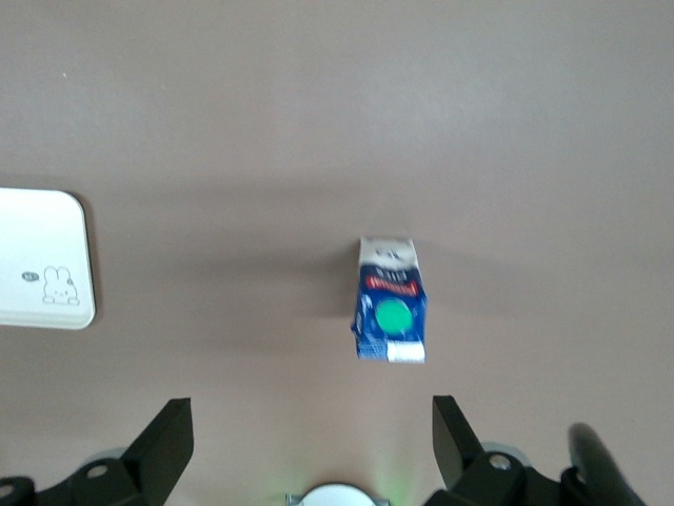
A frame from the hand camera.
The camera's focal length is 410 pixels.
Input: Judging by depth only, is the spot at pixel 427,449 nearer to the viewer than the spot at pixel 654,79? Return a boolean.
Output: false
Input: What's the straight distance from the spot at pixel 15,202 over to the spot at pixel 615,366 (m)?
Output: 0.94m
Input: Check: the spot at pixel 125,345 nearer than 0.3m to camera? Return a boolean.
Output: false
